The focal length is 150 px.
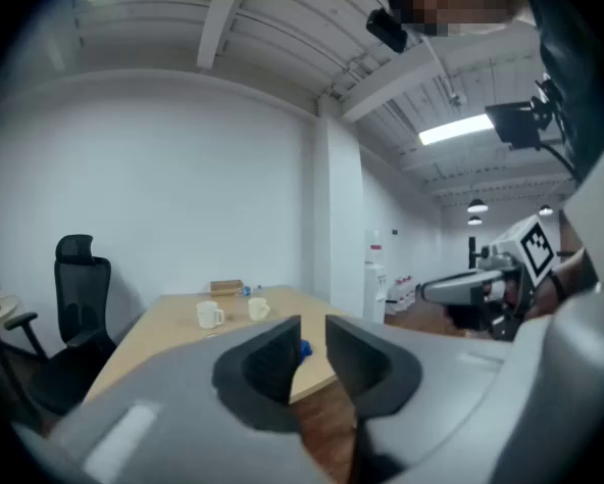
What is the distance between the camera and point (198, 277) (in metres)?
0.980

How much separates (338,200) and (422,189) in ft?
12.317

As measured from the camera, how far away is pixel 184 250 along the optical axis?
3.051ft

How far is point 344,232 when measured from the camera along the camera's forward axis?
1.410 metres

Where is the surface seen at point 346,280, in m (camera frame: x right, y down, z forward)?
(0.425, 0.369, 1.417)

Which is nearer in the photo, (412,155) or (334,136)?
(334,136)

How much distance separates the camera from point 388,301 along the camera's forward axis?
2.281 m

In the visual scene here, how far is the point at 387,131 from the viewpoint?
1919mm

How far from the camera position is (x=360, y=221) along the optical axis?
1.542m

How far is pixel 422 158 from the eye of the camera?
7.282 ft

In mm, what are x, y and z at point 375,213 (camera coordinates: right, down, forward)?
(1120, -426, 2168)

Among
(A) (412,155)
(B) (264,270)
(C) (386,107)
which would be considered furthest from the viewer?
(A) (412,155)

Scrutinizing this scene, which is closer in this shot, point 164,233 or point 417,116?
point 164,233

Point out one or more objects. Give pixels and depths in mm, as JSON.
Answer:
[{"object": "cloth", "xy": [305, 348], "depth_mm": 401}]

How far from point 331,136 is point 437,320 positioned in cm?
303.1

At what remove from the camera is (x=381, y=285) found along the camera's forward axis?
1686 millimetres

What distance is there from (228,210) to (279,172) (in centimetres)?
57.9

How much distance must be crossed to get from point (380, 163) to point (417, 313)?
2.690 meters
